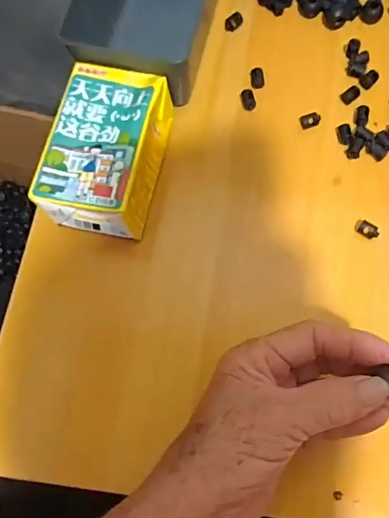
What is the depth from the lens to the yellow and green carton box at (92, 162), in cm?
30.4
